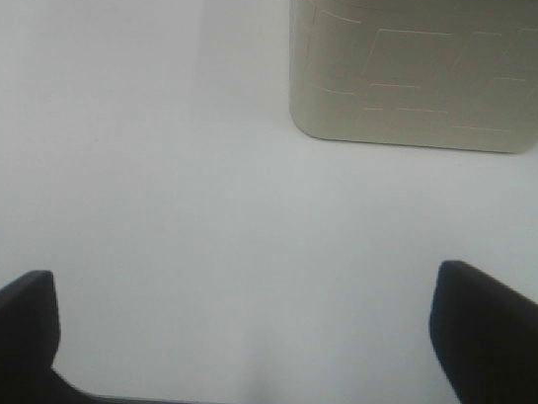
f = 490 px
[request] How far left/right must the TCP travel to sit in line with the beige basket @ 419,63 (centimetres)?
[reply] Maybe 12.4 centimetres right.
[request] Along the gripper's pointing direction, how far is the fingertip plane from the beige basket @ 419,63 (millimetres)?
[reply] Looks like 233 millimetres.
